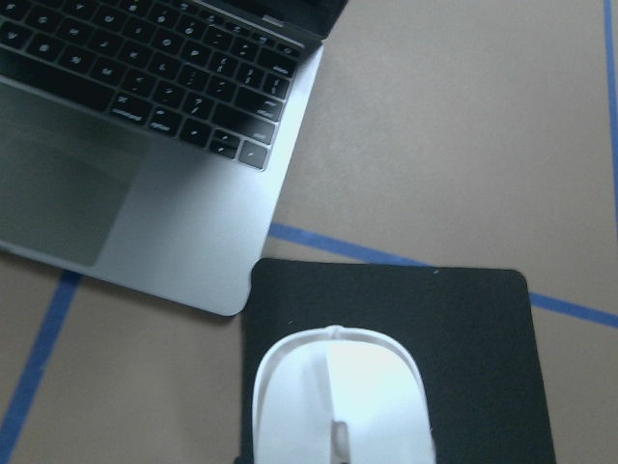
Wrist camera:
Prompt: Distance of the laptop located at (146, 164) from the lens? Report lengths in meters. Digits only.
Response: 0.266

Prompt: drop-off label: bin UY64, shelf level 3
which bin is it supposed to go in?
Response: bin UY64

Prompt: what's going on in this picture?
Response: an open laptop sits on a beige surface with blue lines, next to a white mouse on a dark mouse pad.

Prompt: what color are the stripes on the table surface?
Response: blue

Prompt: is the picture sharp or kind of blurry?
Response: it's a bit soft and grainy, but the main things are still easy to make out.

